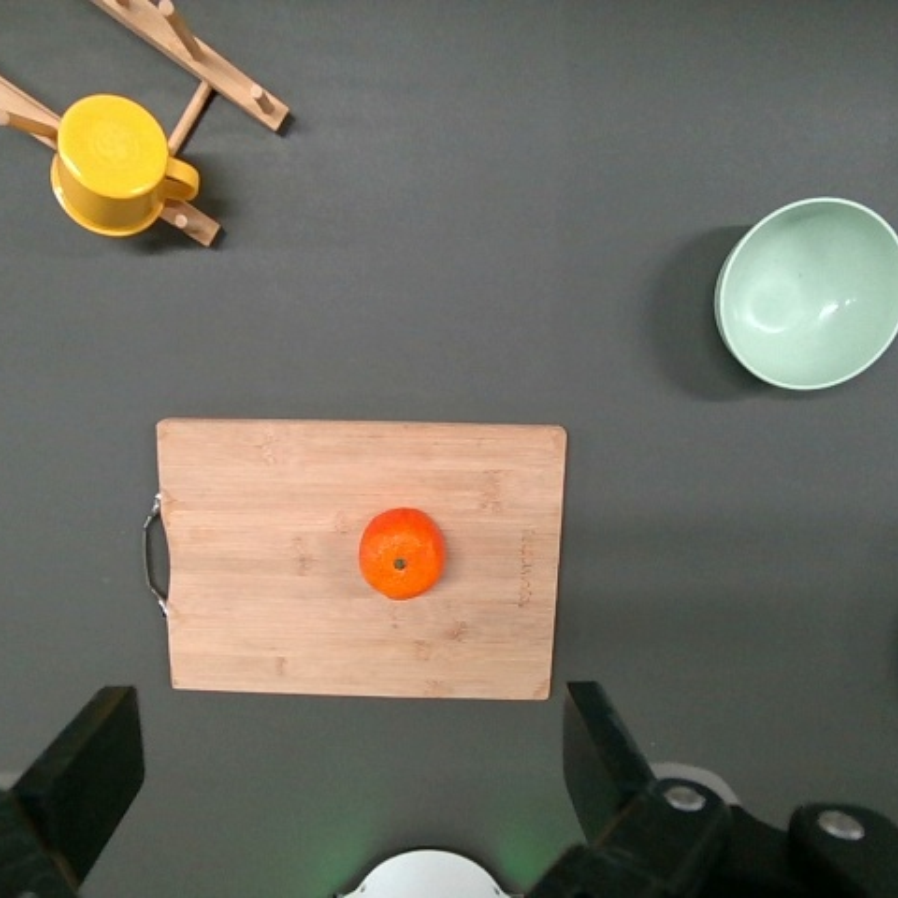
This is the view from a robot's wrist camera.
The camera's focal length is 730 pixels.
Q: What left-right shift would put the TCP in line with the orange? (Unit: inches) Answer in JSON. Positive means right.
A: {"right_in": 0.4}
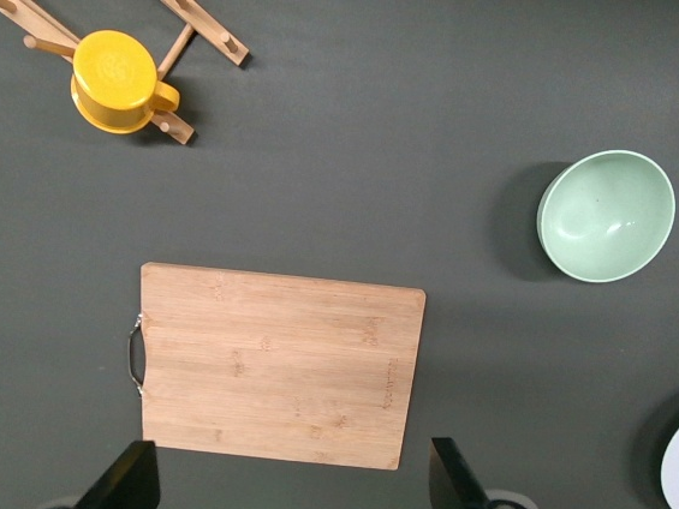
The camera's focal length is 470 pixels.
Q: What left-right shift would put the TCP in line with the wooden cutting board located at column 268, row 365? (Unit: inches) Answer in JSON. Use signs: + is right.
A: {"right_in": -2.3}
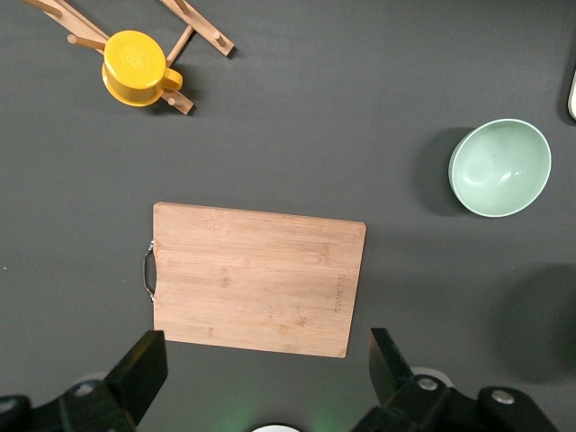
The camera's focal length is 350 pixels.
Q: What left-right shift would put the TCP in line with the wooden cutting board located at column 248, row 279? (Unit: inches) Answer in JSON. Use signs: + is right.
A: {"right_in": -2.3}
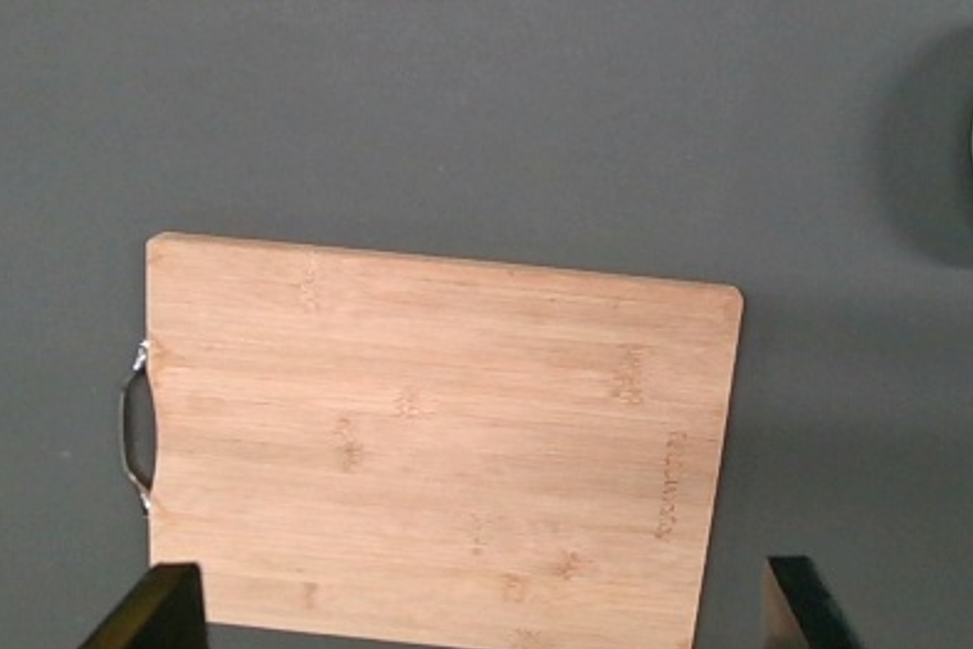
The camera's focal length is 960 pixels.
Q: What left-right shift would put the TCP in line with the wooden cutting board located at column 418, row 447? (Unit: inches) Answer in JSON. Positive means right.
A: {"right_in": -2.6}
